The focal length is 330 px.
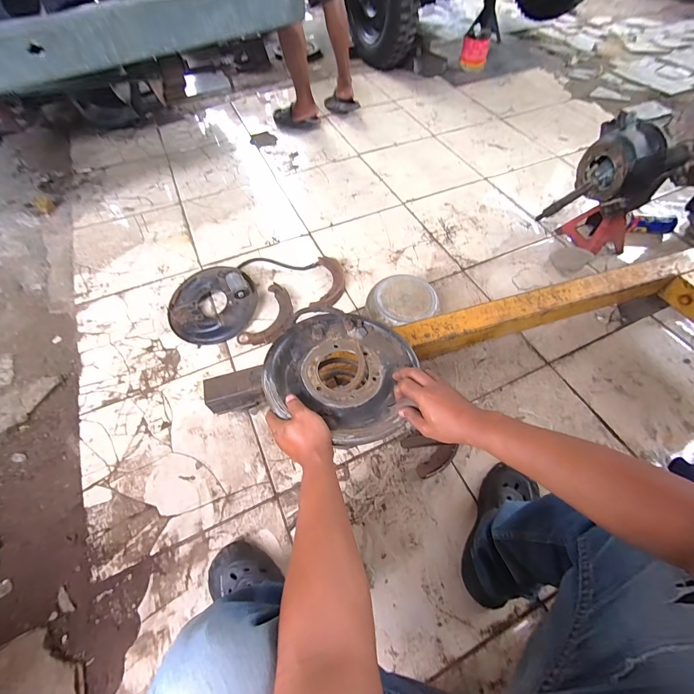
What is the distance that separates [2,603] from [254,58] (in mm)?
2615

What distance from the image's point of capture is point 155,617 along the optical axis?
0.638m

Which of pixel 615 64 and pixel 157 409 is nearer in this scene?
pixel 157 409

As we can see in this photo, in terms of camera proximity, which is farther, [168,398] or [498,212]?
[498,212]

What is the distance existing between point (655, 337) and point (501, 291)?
1.502ft

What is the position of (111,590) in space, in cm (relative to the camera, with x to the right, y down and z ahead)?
(-47.7, 49.5, 67.1)

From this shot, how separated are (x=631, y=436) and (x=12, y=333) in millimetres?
1752

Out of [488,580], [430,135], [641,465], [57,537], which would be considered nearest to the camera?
[641,465]

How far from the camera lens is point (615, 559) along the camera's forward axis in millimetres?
348

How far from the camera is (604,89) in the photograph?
1.774m

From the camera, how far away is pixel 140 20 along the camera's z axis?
82.2 centimetres

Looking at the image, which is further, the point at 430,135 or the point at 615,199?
the point at 430,135

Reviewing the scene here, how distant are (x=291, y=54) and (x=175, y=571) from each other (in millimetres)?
1799

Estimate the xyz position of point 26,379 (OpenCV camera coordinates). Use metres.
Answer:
(-0.874, 0.088, 0.901)

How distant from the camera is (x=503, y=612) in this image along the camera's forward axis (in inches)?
24.86

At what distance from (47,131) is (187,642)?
7.451 ft

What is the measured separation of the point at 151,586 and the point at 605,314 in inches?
54.75

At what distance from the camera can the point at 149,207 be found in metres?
1.335

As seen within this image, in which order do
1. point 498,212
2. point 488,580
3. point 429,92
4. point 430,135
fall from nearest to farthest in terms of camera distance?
1. point 488,580
2. point 498,212
3. point 430,135
4. point 429,92

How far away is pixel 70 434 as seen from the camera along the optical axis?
845mm

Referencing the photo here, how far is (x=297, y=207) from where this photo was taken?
1316mm

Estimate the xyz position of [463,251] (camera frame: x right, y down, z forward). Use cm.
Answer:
(41.5, -34.1, 118.0)

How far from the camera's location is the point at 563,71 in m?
1.923
